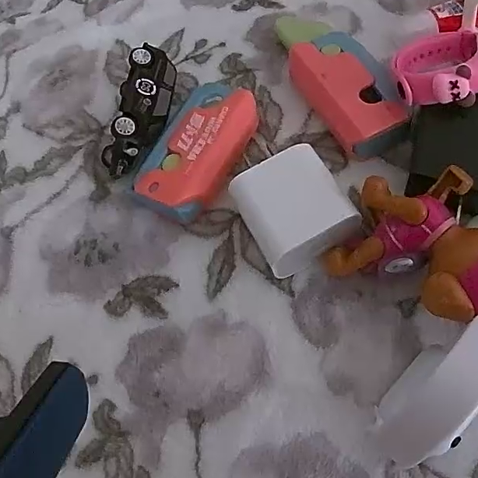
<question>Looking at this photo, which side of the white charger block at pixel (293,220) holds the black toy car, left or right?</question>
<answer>left</answer>
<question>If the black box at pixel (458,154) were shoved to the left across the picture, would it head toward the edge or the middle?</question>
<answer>the middle</answer>
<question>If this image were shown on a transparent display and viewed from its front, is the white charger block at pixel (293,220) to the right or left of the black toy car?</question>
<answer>right</answer>
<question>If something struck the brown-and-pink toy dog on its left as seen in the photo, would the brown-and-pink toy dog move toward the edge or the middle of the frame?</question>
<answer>the edge</answer>
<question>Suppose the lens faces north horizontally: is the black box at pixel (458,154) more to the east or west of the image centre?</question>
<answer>east</answer>
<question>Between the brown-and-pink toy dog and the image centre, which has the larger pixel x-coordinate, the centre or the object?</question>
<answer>the object</answer>
